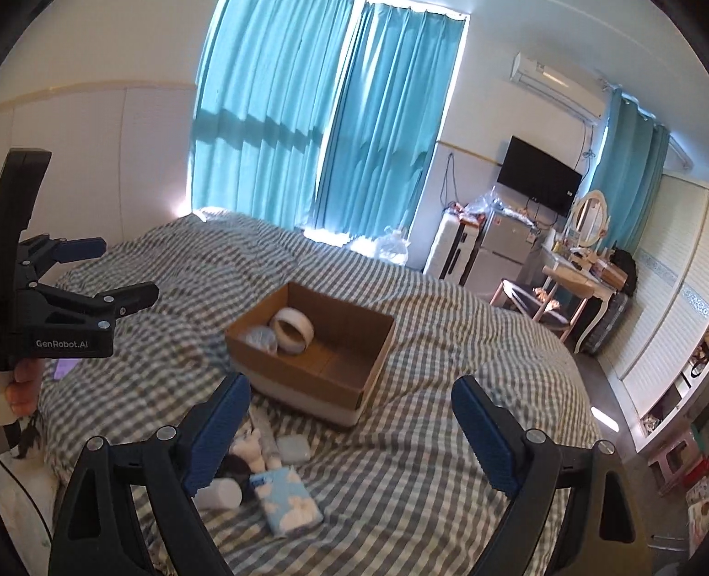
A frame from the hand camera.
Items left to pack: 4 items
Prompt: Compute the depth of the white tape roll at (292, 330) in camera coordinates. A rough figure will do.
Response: 51 centimetres

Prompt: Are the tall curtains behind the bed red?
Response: No, they aren't.

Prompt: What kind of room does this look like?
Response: It looks like a bedroom.

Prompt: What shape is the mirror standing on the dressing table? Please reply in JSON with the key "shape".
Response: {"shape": "oval"}

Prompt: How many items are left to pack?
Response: 4 items

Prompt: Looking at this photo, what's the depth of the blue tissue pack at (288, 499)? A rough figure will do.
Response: 22 centimetres

